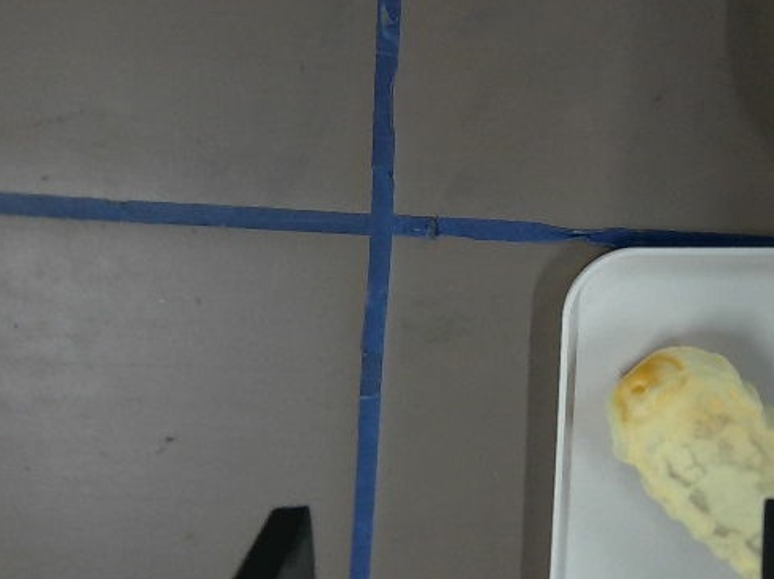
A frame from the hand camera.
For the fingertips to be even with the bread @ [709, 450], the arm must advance 16.8 centimetres.
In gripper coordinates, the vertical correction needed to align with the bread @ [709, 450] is 4.7 centimetres down.
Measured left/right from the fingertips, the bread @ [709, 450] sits 9.1 centimetres to the right.
